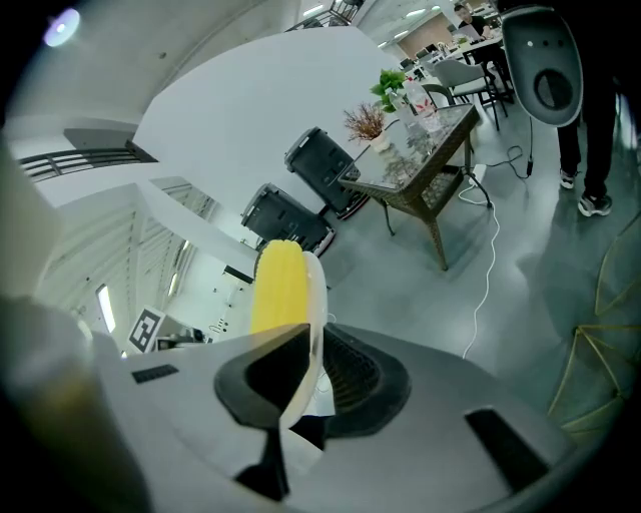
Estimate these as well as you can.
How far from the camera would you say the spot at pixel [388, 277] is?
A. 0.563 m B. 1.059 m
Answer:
B. 1.059 m
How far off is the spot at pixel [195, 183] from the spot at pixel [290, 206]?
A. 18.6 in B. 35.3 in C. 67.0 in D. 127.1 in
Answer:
C. 67.0 in
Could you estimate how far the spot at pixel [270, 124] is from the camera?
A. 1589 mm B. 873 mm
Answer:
A. 1589 mm
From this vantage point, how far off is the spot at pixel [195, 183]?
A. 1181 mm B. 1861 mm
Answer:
B. 1861 mm
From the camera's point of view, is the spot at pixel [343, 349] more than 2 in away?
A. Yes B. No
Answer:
A. Yes
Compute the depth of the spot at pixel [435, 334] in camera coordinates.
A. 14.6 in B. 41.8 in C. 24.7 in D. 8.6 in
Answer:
C. 24.7 in
